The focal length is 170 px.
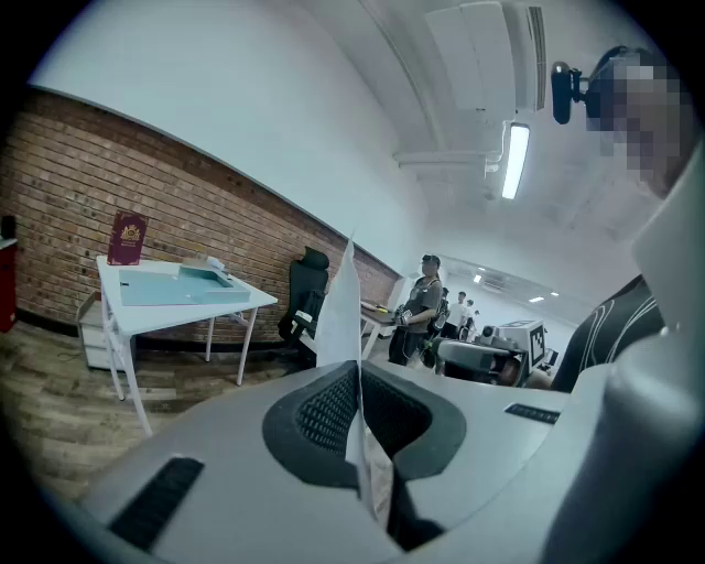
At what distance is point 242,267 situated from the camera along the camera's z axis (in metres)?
1.17

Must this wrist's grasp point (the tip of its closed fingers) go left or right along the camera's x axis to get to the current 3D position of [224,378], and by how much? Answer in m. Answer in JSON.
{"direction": "left", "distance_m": 0.971}

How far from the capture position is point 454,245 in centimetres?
302.5

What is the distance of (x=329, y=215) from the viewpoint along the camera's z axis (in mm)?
1510

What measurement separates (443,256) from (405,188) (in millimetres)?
1592

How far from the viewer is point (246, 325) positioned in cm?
94.4

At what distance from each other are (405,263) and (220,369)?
3.21m

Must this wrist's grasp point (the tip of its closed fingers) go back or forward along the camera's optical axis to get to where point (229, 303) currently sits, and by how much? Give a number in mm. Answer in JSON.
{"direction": "forward", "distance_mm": 501}

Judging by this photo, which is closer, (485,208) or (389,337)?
(485,208)

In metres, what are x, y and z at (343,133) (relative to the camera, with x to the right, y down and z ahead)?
(-0.099, -1.383, 1.260)

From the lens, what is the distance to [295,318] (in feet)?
3.67

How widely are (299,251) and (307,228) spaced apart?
238 millimetres

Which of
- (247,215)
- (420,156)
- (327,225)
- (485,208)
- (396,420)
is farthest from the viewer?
(485,208)

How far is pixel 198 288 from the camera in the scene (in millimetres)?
590

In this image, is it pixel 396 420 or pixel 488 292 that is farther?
pixel 488 292

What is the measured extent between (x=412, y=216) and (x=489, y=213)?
62.40 inches

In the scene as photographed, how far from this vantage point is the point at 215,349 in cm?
111.2

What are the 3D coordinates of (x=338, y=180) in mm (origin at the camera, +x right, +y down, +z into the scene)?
(-142, -958, 1436)

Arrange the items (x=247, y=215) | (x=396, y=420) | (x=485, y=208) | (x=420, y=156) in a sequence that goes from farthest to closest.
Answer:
(x=485, y=208) > (x=420, y=156) > (x=247, y=215) > (x=396, y=420)

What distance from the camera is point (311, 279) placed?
148.8cm

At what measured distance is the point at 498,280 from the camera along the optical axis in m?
3.68

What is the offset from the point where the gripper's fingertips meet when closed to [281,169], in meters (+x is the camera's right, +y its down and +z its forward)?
(-0.534, -0.868, 0.912)

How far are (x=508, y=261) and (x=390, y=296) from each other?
243.7cm

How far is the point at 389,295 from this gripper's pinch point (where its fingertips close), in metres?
3.45

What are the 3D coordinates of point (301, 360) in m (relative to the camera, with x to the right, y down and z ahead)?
(-0.539, 0.825, 1.571)

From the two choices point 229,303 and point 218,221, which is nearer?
point 229,303

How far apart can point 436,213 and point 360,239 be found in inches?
92.85
